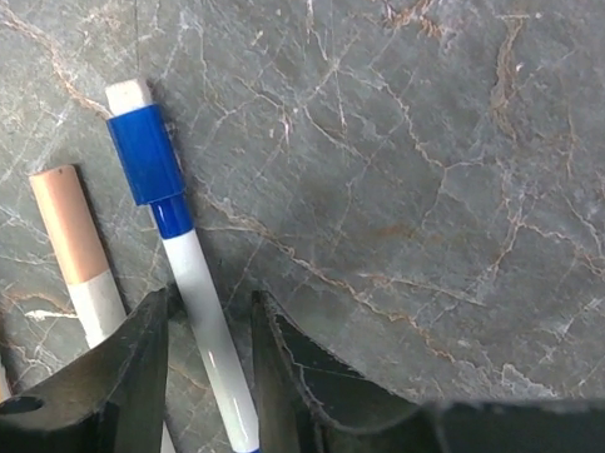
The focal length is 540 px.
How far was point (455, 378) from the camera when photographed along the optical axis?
0.164 m

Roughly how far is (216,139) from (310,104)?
26 mm

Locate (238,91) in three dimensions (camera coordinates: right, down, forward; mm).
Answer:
(-17, -35, 139)

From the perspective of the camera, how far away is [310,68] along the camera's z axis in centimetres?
14.0

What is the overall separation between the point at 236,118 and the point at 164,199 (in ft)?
0.092

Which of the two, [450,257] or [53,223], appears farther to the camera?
[450,257]

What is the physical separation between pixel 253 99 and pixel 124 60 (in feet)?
0.113

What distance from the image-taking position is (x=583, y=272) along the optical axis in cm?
16.0

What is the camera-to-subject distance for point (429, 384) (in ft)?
0.536

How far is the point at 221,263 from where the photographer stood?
0.148m

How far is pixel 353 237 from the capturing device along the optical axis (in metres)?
0.151

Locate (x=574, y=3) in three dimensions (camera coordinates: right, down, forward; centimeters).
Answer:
(6.5, -5.4, 14.4)

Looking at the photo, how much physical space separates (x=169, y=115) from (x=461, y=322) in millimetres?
99

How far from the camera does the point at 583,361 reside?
16.7 cm

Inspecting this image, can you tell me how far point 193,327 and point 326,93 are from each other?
0.072 metres

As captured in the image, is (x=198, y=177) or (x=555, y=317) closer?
(x=198, y=177)

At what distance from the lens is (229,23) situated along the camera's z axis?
13.5 centimetres

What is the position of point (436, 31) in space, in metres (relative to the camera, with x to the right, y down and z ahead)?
(0.032, -0.048, 0.142)

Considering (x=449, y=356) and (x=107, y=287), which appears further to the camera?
(x=449, y=356)

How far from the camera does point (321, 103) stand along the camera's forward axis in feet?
0.466
